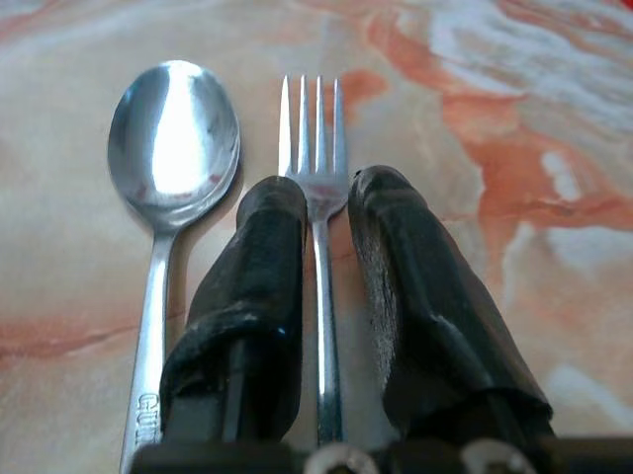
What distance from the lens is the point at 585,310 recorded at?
110 millimetres

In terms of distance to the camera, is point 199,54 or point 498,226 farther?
point 199,54

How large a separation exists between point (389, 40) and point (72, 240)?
15.8 cm

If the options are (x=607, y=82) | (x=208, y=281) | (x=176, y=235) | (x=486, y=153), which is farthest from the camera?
(x=607, y=82)

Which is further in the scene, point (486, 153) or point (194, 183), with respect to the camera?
point (486, 153)

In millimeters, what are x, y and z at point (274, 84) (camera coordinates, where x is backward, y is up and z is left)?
(-155, 57, 15)

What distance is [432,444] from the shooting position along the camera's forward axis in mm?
60

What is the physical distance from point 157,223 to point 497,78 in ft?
0.516

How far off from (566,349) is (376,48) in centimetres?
14.4

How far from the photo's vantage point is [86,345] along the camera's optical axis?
0.094 m

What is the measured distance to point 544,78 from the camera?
0.597 feet

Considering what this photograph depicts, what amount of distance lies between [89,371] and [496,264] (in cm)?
11.0

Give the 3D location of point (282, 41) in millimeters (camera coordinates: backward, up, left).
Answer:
(-177, 84, 14)

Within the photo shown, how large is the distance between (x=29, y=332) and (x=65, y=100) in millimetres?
86

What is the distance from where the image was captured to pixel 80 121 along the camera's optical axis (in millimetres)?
135

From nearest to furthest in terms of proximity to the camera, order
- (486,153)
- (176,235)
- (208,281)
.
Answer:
1. (208,281)
2. (176,235)
3. (486,153)

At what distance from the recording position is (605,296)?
112 millimetres

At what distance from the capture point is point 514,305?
111 millimetres

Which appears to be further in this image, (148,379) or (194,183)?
(194,183)

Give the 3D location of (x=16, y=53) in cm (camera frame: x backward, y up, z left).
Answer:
(-15.6, 6.9, 11.5)

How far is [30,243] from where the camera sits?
0.109 metres

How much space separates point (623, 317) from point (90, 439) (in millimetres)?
134

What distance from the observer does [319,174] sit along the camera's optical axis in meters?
0.134
